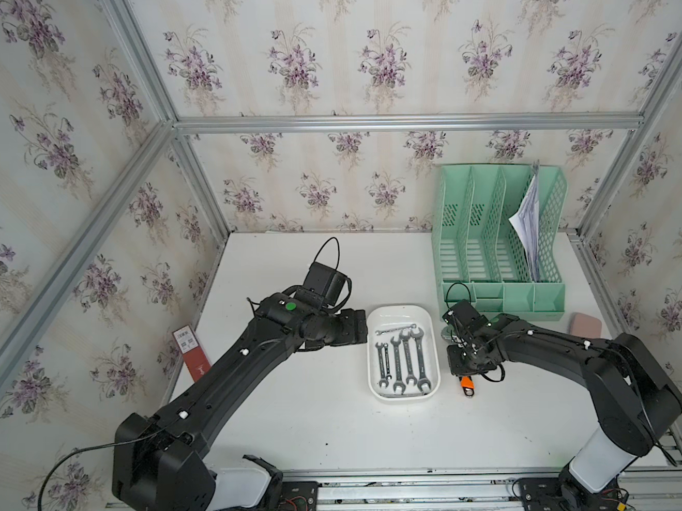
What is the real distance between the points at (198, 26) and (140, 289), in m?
0.599
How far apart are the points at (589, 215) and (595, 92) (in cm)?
40.8
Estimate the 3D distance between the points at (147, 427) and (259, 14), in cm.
81.8
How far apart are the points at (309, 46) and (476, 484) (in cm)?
102.0
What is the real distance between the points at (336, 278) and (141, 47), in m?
0.688
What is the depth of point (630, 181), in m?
1.066
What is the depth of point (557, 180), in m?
1.035
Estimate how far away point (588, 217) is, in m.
1.224
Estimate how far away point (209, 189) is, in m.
1.118
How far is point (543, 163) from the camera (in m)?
1.087
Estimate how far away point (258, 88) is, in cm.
92.2
